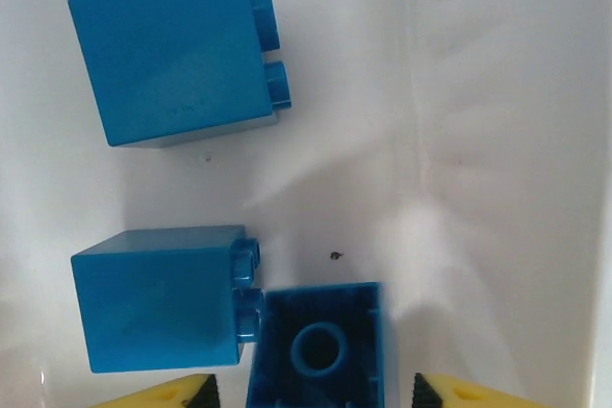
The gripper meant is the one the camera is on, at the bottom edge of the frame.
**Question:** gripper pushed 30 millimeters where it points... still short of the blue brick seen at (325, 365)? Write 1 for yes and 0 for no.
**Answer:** 0

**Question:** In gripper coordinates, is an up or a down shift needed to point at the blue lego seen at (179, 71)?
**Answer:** up

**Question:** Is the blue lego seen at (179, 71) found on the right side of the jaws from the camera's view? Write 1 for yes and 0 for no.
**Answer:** 0

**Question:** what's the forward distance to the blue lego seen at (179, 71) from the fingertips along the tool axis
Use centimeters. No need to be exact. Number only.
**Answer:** 3

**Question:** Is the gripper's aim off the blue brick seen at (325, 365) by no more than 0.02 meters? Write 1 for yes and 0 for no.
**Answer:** 1

